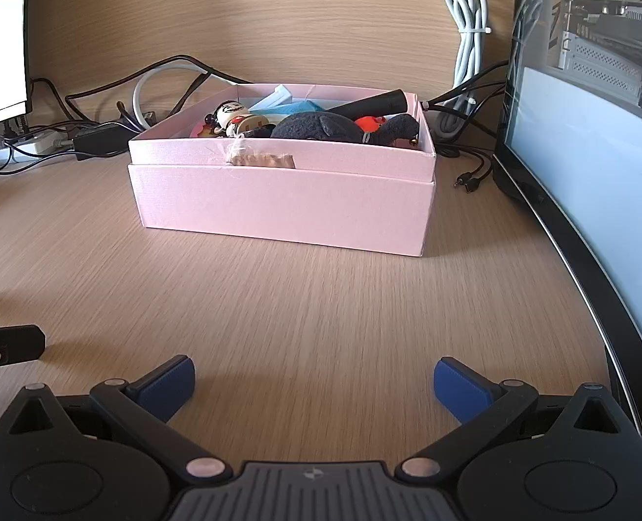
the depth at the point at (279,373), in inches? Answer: 5.8 inches
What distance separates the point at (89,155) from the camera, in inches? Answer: 14.4 inches
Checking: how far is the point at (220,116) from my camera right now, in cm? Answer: 24.8 centimetres
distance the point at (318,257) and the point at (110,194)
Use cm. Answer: 21.2 centimetres
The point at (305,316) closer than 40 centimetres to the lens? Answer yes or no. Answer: yes
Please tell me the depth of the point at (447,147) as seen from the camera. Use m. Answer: 0.373 metres
